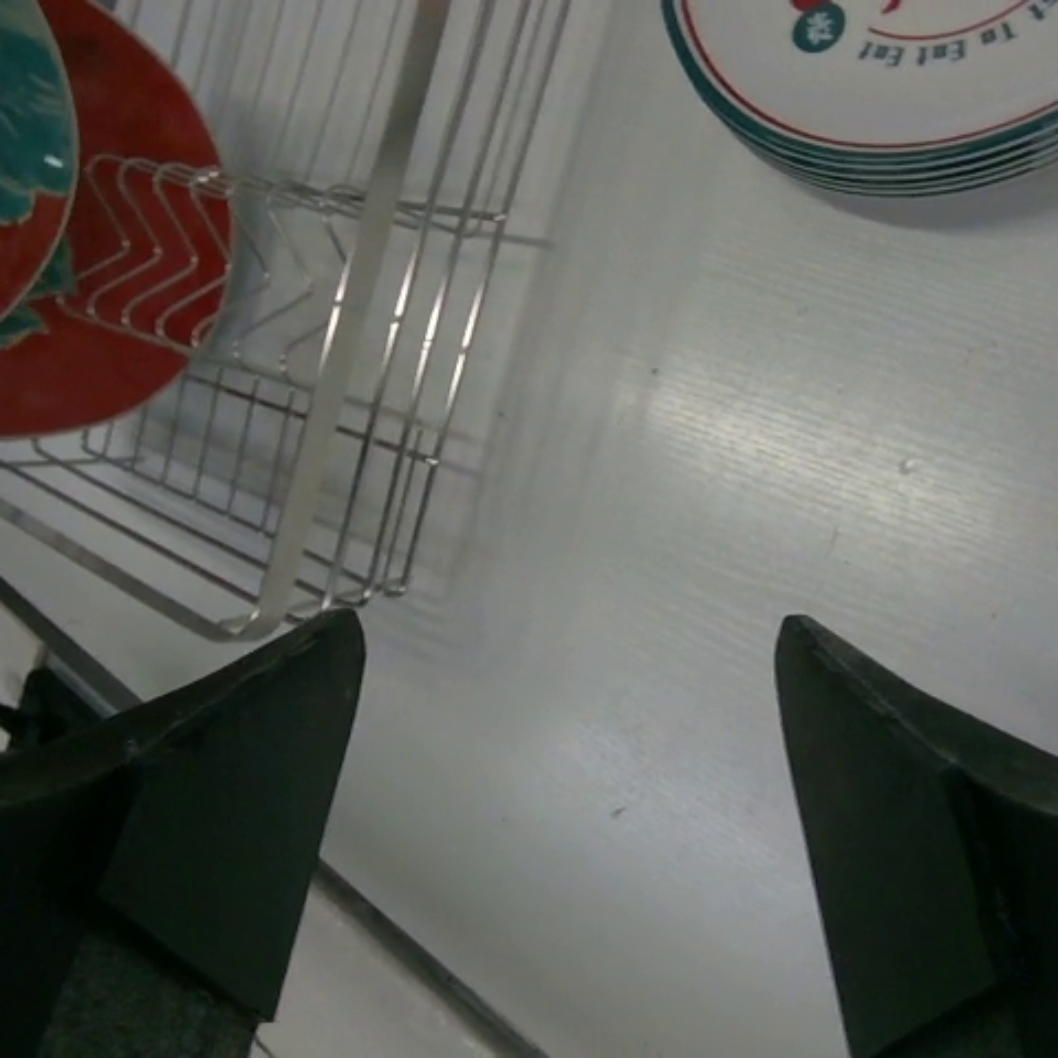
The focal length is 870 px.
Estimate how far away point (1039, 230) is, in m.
0.286
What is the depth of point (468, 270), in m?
0.411
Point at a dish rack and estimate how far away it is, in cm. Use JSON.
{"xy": [400, 109], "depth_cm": 29.6}
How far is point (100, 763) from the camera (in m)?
0.082
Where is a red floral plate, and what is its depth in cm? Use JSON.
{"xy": [135, 270], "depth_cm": 44.6}
